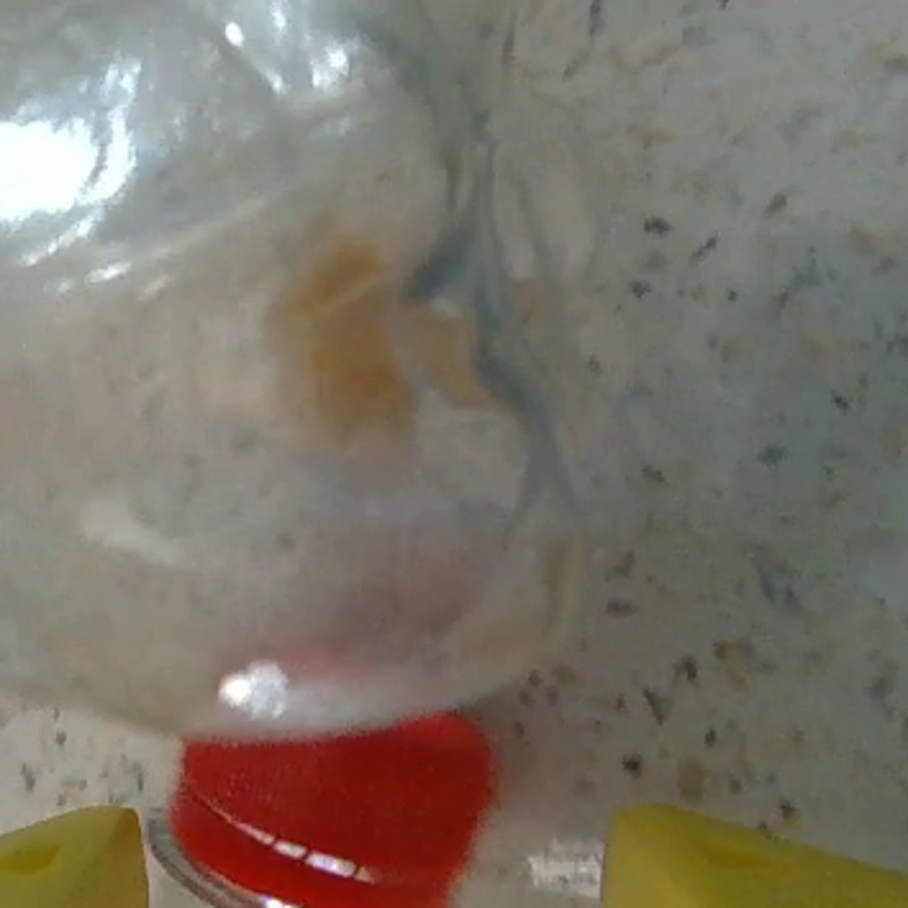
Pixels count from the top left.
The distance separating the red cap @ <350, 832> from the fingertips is 0.004 m.
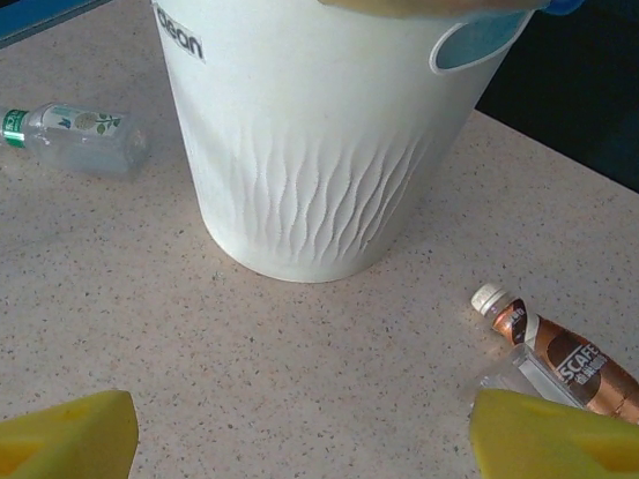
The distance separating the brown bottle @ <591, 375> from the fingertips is 0.347 m.
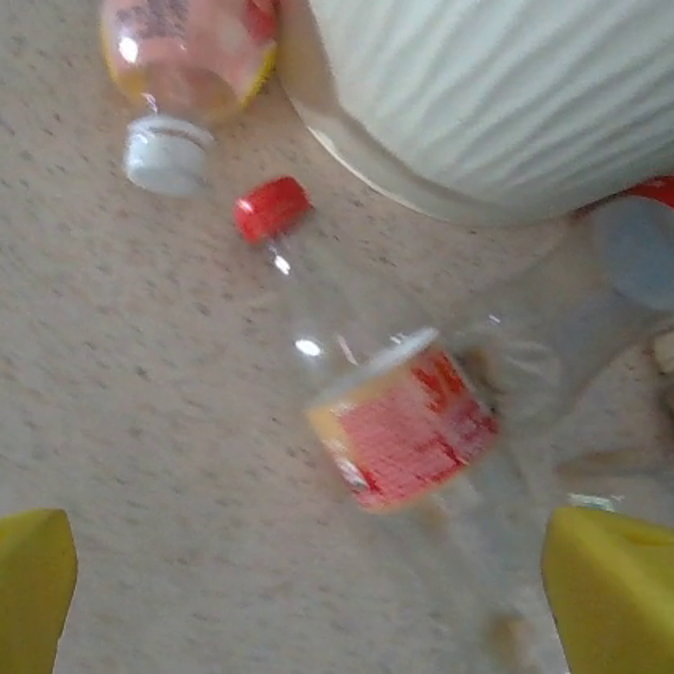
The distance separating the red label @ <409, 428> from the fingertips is 0.129 m.
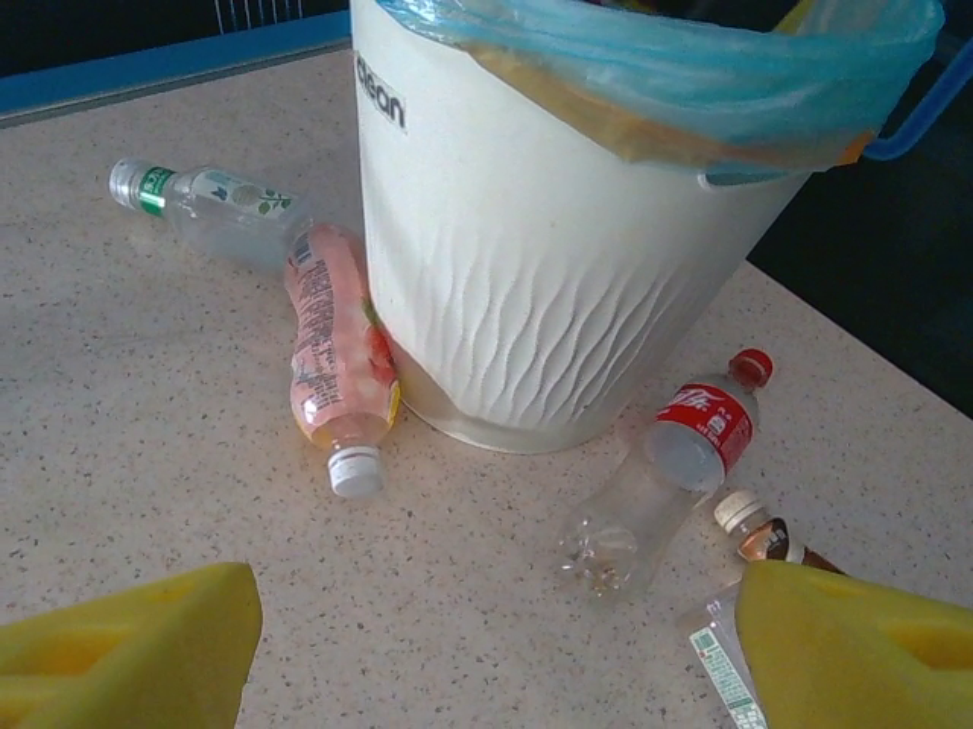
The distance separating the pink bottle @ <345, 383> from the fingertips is 0.282 m.
